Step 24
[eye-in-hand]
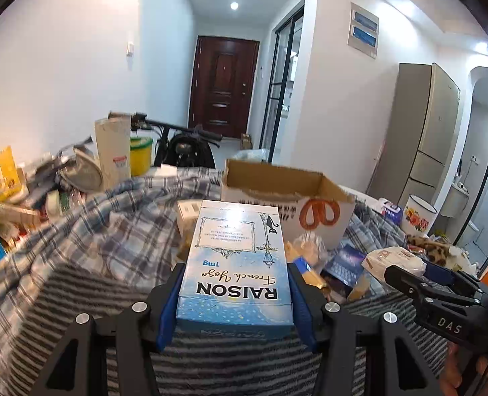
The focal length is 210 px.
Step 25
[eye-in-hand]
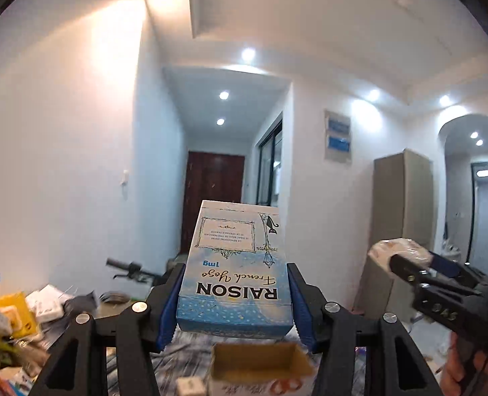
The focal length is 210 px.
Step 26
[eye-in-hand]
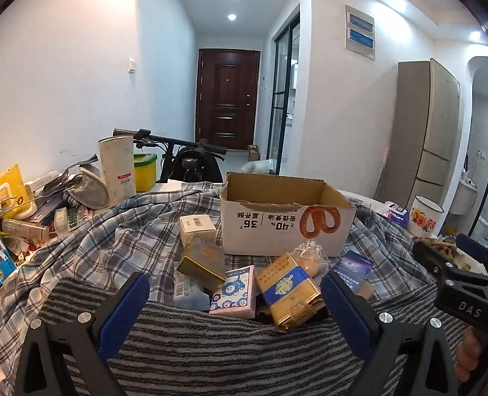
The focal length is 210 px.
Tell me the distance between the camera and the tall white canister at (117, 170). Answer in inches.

14.9

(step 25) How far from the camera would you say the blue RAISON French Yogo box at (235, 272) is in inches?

3.8

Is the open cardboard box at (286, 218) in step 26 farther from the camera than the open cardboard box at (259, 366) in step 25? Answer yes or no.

no

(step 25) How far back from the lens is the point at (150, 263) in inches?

78.3

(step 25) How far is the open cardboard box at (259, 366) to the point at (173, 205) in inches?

117.7

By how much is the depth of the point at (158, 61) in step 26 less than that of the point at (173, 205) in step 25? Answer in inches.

65.0

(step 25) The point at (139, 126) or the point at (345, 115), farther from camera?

point at (345, 115)

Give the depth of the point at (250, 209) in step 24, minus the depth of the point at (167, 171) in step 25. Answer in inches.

-96.8

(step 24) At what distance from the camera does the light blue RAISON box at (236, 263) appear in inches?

4.1

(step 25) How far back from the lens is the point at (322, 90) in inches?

70.5

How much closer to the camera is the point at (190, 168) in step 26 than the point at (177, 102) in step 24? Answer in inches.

58.0

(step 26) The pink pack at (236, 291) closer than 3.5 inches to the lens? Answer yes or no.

no

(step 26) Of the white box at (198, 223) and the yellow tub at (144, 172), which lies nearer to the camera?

white box

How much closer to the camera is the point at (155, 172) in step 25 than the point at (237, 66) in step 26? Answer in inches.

60.6

